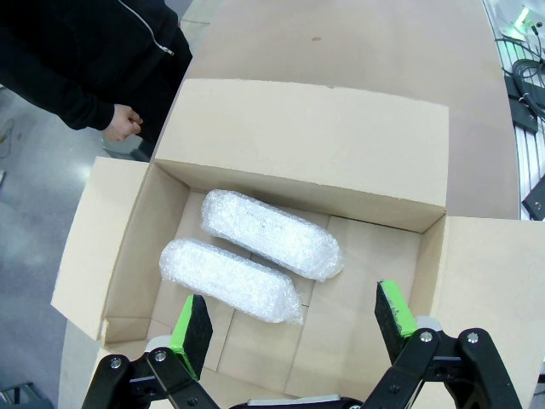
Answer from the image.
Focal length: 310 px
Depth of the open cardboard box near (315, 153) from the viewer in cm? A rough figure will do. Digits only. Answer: 32
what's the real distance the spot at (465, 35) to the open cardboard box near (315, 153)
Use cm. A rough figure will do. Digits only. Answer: 44
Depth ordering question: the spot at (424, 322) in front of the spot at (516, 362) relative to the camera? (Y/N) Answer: Y
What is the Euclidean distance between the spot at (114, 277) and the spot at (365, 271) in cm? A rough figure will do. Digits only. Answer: 31
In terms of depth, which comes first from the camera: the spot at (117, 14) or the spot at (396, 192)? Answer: spot at (396, 192)
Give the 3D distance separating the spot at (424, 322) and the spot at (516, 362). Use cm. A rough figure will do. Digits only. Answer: 22
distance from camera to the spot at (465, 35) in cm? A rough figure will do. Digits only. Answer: 44
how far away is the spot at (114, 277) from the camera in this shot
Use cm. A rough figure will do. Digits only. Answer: 34
